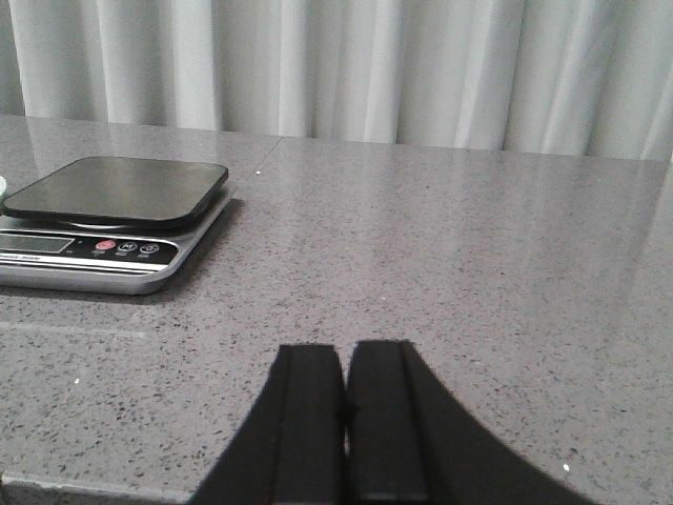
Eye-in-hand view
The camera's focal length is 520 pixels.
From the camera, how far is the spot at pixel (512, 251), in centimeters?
Roughly 43.1 cm from the viewpoint.
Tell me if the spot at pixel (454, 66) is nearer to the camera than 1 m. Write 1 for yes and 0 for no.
1
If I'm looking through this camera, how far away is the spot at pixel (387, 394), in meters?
0.091 m, roughly.
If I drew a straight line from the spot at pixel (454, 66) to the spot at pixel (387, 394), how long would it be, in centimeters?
About 73.3 cm, straight-line.
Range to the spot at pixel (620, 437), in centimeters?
I'd say 24.2 cm.
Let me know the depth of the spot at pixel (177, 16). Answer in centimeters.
Roughly 74.6 cm.
